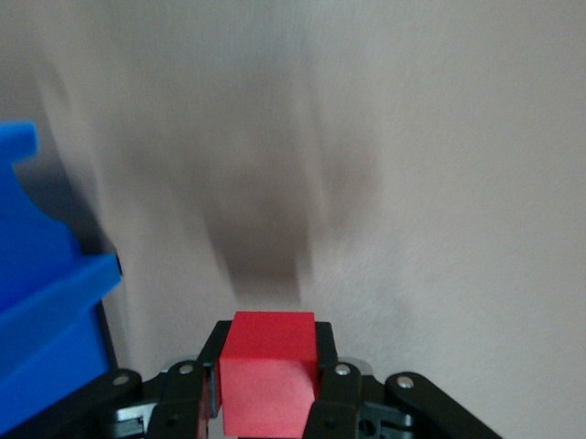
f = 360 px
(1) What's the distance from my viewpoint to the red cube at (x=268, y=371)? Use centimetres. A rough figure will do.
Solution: 12
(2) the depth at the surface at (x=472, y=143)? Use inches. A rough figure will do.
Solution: 6
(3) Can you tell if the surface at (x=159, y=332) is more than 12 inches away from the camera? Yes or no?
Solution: No
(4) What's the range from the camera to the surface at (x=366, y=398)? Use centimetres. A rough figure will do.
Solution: 11
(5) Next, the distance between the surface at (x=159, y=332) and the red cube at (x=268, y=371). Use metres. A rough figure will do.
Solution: 0.11
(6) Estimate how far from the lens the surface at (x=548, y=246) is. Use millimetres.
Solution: 174
